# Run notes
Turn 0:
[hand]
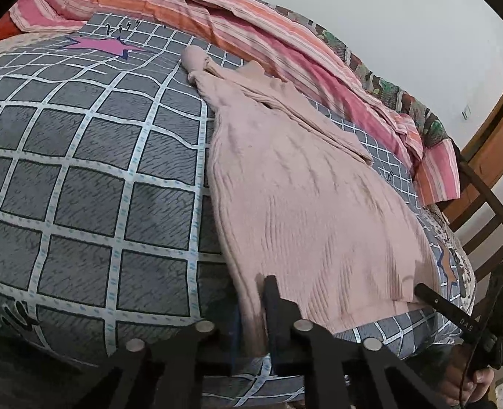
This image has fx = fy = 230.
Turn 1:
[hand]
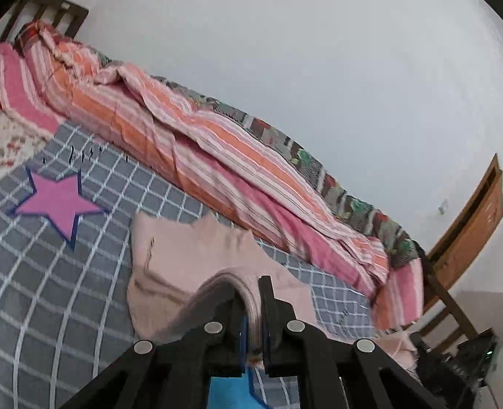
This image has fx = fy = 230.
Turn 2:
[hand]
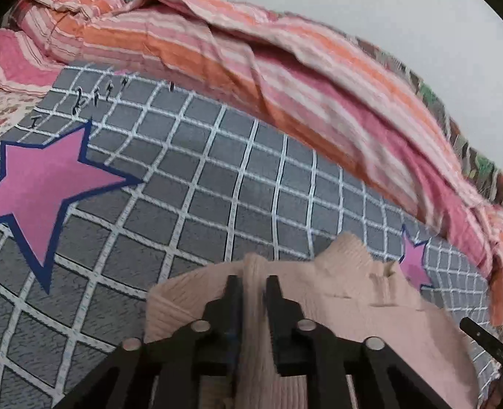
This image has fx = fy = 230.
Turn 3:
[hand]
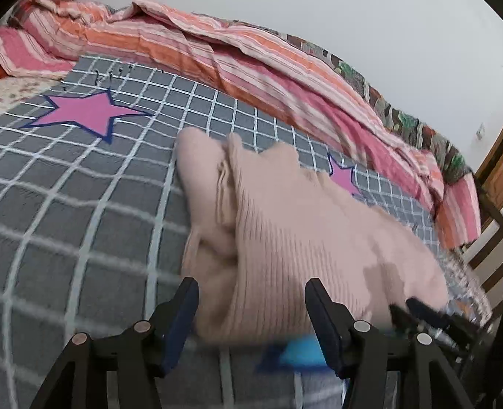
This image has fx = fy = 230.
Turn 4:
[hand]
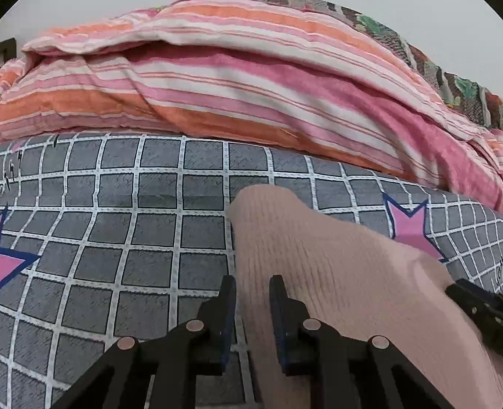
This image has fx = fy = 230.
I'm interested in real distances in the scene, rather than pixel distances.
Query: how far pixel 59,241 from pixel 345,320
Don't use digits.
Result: two hundred twenty-seven millimetres
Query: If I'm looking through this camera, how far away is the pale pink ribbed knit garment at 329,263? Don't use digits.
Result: one hundred thirty-seven millimetres
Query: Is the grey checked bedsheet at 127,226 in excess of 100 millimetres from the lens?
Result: yes
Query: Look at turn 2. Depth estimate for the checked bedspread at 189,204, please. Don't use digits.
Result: one hundred eighty-seven millimetres
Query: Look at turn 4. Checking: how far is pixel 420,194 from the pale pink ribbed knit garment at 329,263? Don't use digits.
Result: two hundred five millimetres
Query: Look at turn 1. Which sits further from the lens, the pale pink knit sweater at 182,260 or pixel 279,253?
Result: pixel 279,253
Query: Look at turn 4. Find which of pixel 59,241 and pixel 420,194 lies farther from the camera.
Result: pixel 420,194
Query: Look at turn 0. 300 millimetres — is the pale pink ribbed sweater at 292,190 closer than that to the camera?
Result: yes
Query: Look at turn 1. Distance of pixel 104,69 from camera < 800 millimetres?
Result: yes
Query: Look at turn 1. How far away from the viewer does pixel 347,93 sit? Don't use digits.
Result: seven hundred fifty-six millimetres
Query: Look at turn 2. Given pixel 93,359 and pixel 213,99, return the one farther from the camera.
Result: pixel 213,99
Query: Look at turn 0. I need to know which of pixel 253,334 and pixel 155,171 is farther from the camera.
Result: pixel 155,171
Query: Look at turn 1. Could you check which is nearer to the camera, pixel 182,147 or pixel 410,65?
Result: pixel 182,147
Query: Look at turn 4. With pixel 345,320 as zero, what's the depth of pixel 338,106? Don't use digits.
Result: one hundred fourteen millimetres
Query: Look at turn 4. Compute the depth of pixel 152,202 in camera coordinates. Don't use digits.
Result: one hundred eighty-five millimetres
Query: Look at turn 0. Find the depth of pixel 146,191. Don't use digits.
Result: one hundred seventeen millimetres
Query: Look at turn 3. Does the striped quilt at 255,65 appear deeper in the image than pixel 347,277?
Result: yes
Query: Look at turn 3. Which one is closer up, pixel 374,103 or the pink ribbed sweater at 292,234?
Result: the pink ribbed sweater at 292,234
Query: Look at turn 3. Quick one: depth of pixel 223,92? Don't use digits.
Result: four hundred twenty-six millimetres
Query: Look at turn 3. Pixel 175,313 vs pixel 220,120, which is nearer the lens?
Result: pixel 175,313
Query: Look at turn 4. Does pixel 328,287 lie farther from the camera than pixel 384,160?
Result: no
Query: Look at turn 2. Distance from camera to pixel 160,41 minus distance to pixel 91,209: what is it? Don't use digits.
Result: one hundred fourteen millimetres
